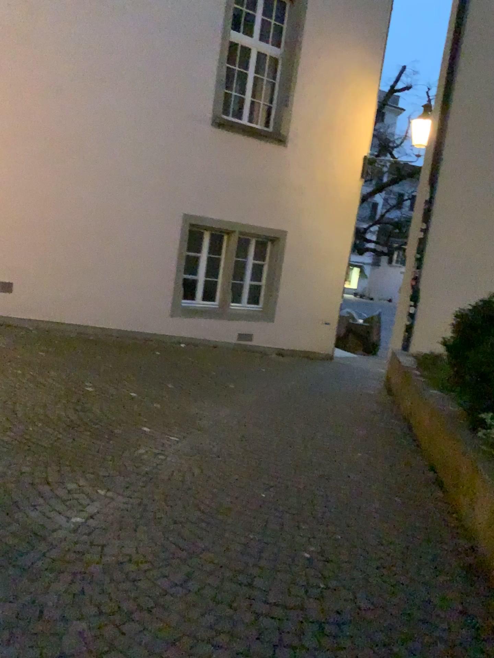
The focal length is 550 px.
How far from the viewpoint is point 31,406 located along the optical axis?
4.42 meters

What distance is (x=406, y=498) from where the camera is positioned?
3.74 metres

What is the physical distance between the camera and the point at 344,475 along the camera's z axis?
4.03 meters

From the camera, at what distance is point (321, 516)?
3.27 m

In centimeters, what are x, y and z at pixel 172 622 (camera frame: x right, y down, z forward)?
(-29, 120, 218)

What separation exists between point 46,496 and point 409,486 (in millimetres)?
2500

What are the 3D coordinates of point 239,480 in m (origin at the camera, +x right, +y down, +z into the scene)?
(-0.05, 1.08, 3.72)

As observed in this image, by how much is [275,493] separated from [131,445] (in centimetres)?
122

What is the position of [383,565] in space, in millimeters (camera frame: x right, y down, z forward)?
(701, 1245, 2789)

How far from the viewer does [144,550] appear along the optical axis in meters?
2.68

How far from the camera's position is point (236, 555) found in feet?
8.94

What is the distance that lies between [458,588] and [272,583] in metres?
0.92

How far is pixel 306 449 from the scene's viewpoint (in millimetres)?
4555

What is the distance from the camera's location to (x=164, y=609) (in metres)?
2.25

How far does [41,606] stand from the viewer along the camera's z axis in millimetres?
2176
